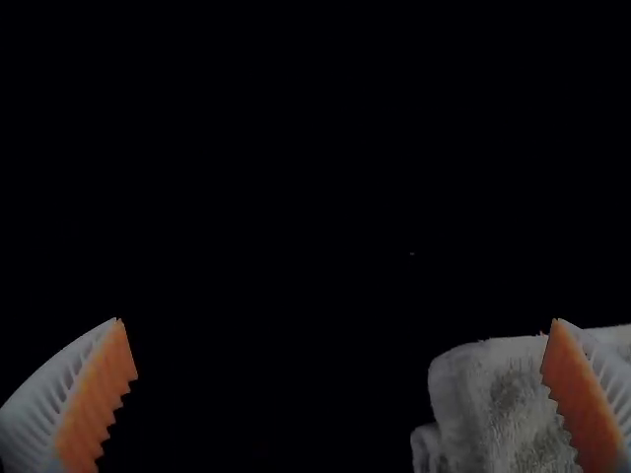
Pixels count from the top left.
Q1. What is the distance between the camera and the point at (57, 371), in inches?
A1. 3.9 in.

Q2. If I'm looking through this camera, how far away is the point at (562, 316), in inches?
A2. 9.1 in.

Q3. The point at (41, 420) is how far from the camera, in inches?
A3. 3.3 in.

